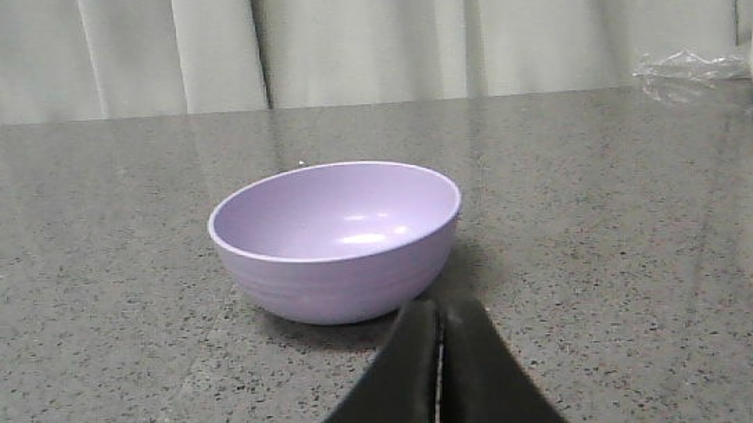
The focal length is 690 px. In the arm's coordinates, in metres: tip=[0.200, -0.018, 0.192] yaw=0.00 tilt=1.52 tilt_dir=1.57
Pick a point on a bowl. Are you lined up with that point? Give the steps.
Bowl: pixel (327, 243)
Spot straight below the gripper: below the image
Offset right in the image ≈ -0.070 m
Offset up in the image ≈ 0.270 m
Image right, in the arm's axes = (cos(yaw), sin(yaw)) = (cos(0.00), sin(0.00)) = (1.000, 0.000)
Image up, in the arm's axes = (-sin(yaw), cos(yaw)) = (0.000, 1.000)
Move = offset right × image right + offset up × image up = -0.070 × (1.000, 0.000) + 0.270 × (0.000, 1.000) = (-0.070, 0.270) m
Goal = tip + move = (0.200, -0.018) + (-0.070, 0.270) = (0.130, 0.252) m
Length of the move = √((-0.070)² + 0.270²) = 0.279 m
Lined up (within 0.02 m)? 0.279 ≥ 0.02, so no
